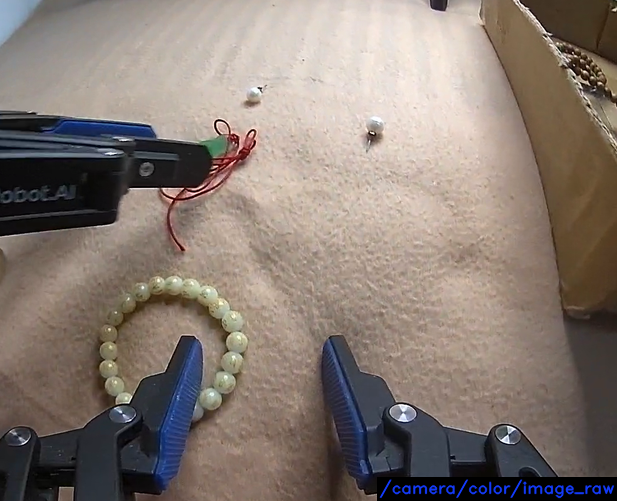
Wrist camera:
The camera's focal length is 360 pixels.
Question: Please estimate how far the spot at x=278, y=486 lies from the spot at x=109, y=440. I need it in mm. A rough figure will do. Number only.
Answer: 65

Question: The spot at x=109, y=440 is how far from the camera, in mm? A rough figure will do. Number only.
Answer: 62

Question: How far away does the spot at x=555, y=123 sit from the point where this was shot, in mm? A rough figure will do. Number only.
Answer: 126

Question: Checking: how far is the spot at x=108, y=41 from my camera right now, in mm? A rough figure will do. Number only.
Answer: 260

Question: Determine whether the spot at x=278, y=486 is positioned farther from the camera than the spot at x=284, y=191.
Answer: Nope.

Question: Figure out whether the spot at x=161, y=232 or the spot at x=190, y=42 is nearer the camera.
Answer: spot at x=161, y=232

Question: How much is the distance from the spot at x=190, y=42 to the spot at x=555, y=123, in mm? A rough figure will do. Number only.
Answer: 249

